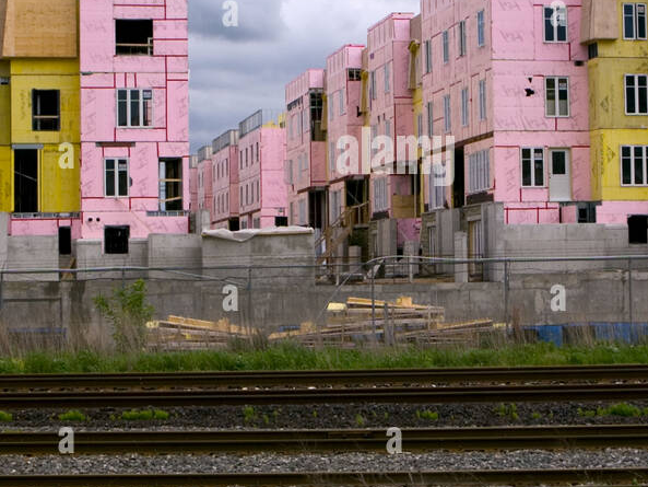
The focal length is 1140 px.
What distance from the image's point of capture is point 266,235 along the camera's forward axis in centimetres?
4474

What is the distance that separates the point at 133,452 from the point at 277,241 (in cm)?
3062

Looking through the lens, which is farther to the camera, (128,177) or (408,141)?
(408,141)

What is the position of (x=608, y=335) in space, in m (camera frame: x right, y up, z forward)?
(6.99, -2.26, 27.78)

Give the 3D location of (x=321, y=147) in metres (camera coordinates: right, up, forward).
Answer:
(-0.13, 6.51, 77.06)

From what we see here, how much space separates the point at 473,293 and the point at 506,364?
1362cm

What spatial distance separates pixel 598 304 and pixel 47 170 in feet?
89.0

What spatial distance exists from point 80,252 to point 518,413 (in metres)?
33.7

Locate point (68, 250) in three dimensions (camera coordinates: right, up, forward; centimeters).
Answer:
(-1094, -26, 4979)

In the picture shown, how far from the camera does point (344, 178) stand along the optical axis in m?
69.7

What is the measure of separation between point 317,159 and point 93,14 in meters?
30.2

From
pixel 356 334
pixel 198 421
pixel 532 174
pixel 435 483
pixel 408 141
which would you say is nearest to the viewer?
pixel 435 483

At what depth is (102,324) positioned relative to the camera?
27757mm

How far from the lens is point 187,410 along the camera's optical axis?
1712 cm

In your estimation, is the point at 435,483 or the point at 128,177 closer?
the point at 435,483

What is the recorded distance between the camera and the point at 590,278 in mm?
33831

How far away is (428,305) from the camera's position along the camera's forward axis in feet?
112

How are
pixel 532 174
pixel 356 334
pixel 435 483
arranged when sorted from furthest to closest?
pixel 532 174
pixel 356 334
pixel 435 483

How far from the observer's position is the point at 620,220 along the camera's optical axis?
4850 centimetres

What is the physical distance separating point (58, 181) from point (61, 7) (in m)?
7.52

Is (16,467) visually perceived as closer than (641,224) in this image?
Yes

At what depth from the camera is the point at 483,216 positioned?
157ft

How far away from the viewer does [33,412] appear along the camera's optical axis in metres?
17.3
